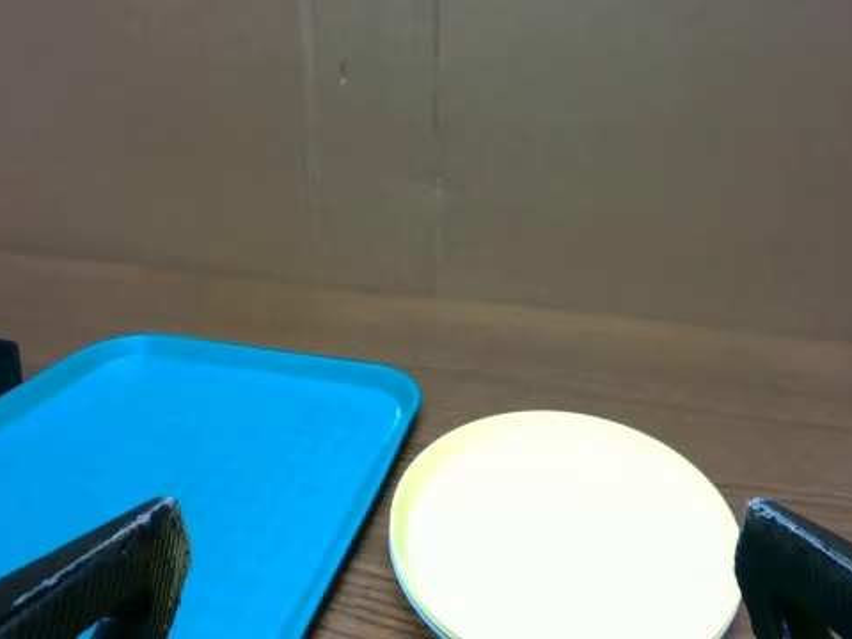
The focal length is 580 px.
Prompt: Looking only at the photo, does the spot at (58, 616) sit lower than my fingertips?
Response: yes

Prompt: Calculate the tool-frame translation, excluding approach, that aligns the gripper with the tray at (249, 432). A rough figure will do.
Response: left: 155 mm, then down: 178 mm

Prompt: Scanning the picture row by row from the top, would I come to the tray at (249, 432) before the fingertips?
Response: yes

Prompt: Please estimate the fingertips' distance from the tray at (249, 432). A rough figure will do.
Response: 360 mm

